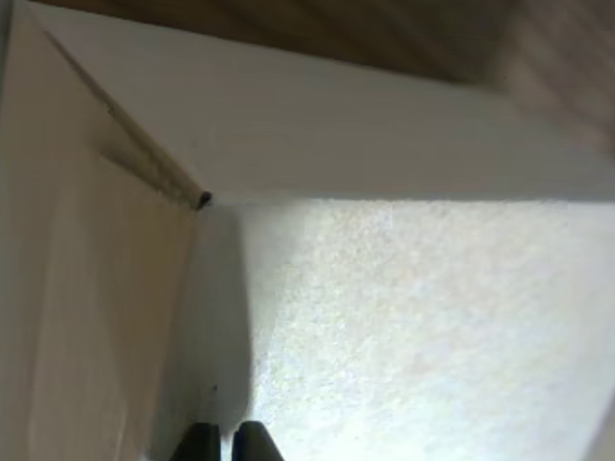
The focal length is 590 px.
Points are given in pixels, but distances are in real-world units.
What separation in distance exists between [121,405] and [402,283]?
0.06 metres

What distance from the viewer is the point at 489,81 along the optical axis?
27.3cm

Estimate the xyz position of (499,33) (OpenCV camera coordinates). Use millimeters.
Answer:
(77, -81, 258)

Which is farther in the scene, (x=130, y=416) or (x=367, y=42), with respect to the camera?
(x=367, y=42)

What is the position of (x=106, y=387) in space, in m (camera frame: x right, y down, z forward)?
(-0.035, 0.027, 0.098)

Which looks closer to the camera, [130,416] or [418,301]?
[130,416]

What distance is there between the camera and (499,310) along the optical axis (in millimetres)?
144

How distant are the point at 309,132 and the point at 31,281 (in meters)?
0.07

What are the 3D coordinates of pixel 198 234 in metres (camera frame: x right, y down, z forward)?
(-0.015, 0.001, 0.081)

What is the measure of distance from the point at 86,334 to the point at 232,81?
6.8cm

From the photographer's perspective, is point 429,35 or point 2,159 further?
point 429,35

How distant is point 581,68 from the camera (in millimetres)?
313

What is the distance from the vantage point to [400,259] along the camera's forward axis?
11.3 cm

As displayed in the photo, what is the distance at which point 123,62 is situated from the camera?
11.9 cm

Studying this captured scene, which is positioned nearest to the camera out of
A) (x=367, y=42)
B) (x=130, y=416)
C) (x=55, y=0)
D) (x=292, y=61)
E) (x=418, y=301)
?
(x=130, y=416)

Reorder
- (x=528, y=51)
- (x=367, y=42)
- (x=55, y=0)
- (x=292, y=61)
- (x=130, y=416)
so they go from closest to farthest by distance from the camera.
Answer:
1. (x=130, y=416)
2. (x=55, y=0)
3. (x=292, y=61)
4. (x=367, y=42)
5. (x=528, y=51)

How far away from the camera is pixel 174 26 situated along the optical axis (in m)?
0.17

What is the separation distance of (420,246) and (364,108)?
5.9 centimetres

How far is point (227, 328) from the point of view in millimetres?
91

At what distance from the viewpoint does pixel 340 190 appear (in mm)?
99

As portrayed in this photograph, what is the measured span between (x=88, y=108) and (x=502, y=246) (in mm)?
90

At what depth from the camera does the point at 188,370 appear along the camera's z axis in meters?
0.09

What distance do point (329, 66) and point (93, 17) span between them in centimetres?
8.2
